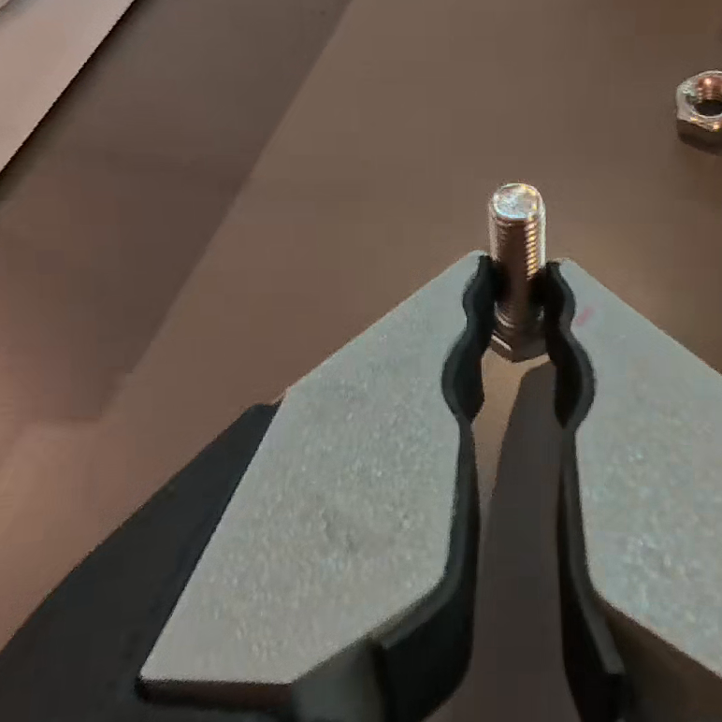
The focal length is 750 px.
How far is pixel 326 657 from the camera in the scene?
6.9cm

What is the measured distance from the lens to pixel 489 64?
0.209 m

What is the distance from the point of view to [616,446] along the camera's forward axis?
85 mm

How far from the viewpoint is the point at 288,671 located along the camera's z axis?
6.9 cm

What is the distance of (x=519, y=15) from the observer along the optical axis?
0.695 feet
